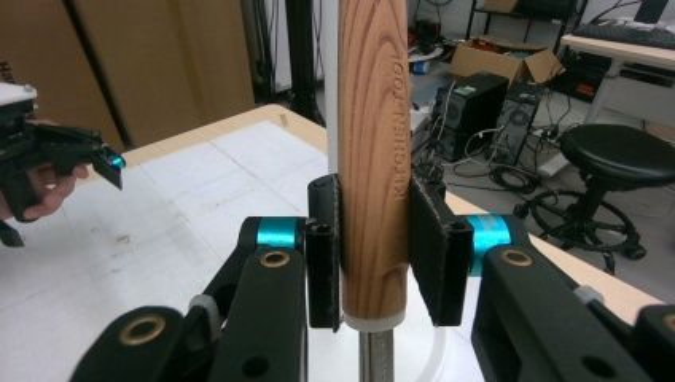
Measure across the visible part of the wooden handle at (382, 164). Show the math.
Physical span ~ 1.9 cm
Endpoints: (340, 166), (410, 164)
Apparent span = sqrt((410 - 340)**2 + (166 - 164)**2) = 70 px
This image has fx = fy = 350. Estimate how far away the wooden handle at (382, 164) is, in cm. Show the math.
Depth = focal length * physical span / apparent span = 350 * 1.9 / 70 = 9.5 cm
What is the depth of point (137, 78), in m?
1.645
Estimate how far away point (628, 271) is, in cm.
122.5
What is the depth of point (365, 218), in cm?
9.4
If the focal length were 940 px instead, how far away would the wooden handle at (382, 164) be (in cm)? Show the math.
Depth = focal length * physical span / apparent span = 940 * 1.9 / 70 = 25.5 cm
